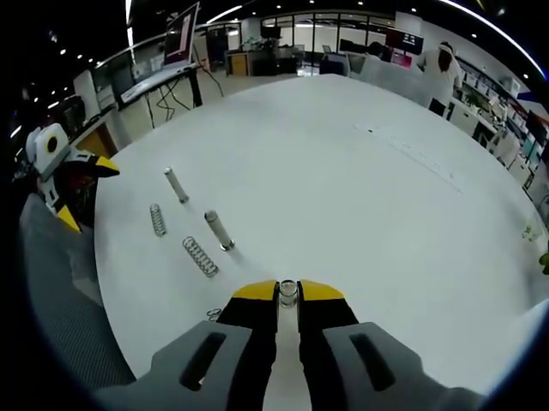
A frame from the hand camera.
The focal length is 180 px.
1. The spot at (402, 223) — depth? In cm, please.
The depth is 20.5 centimetres.
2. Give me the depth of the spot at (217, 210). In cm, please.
Approximately 22.9 centimetres.
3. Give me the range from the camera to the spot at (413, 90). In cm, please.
Looks like 67.4 centimetres.
